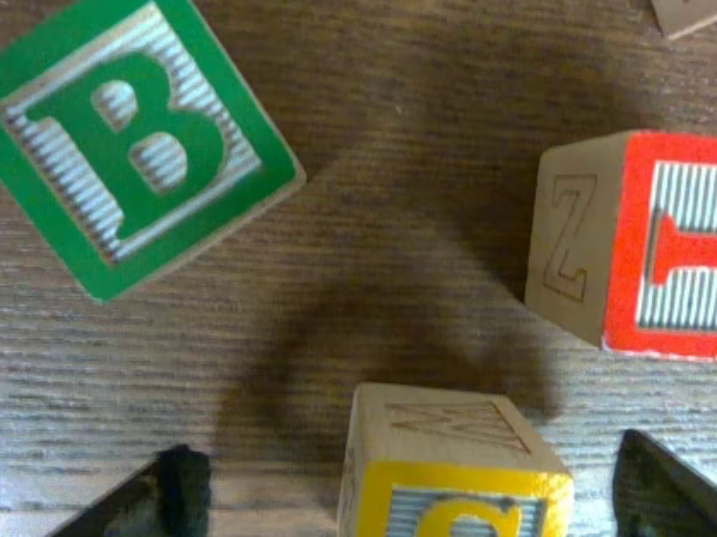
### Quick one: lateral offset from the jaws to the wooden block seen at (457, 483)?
right by 1.0cm

